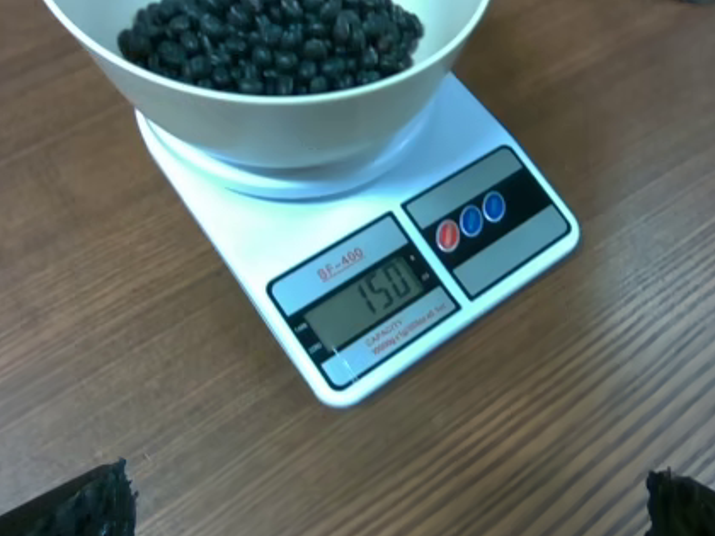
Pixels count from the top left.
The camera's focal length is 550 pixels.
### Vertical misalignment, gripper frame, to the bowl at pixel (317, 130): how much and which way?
43 mm up in the wrist view.

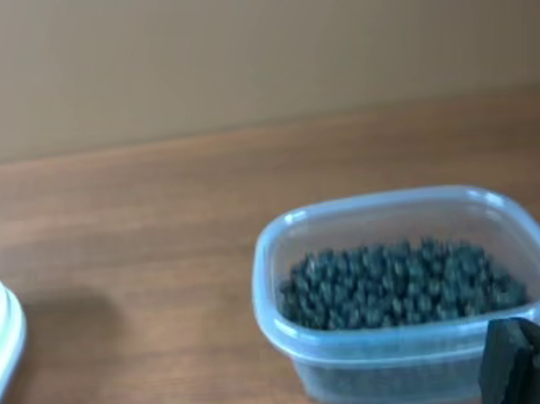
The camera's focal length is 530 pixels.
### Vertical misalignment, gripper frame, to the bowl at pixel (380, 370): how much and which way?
136 mm down in the wrist view.

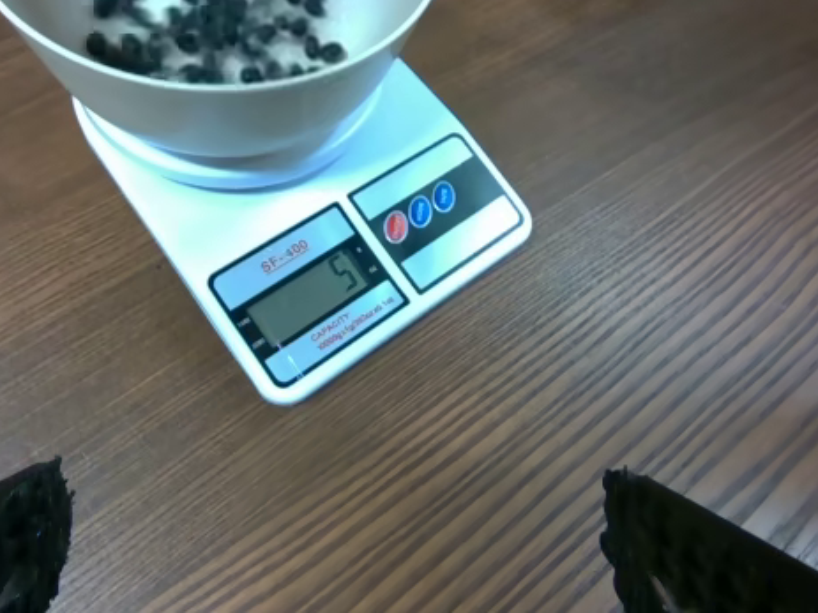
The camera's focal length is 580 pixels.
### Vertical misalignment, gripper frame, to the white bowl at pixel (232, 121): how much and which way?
41 mm up in the wrist view.

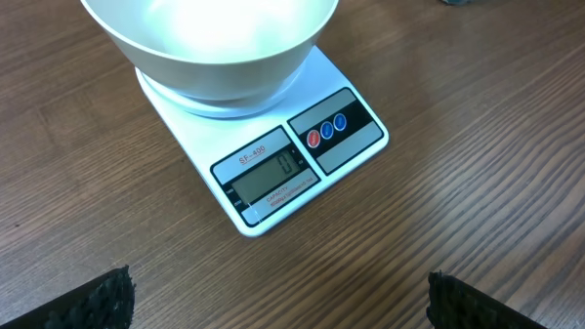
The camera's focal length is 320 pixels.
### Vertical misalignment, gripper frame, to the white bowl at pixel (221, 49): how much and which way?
52 mm up in the wrist view.

